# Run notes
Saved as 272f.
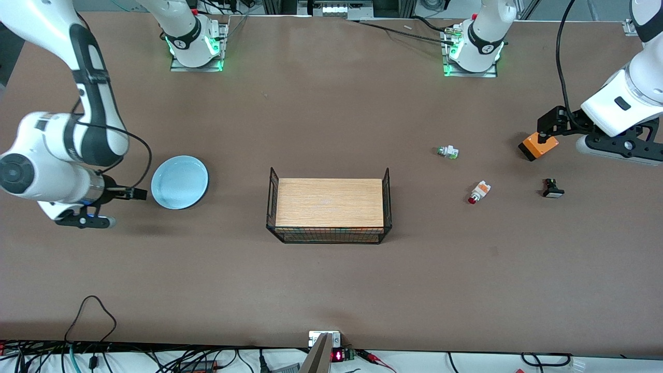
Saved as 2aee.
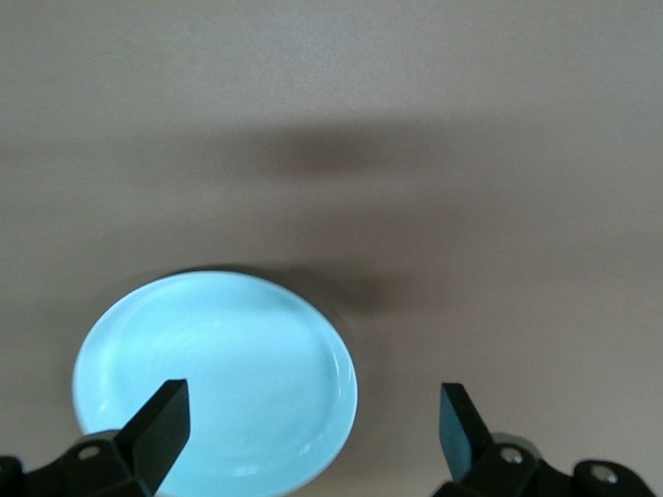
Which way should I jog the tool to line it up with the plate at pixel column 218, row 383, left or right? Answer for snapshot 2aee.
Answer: left
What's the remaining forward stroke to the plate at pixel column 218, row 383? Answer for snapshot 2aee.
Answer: 13.7 centimeters
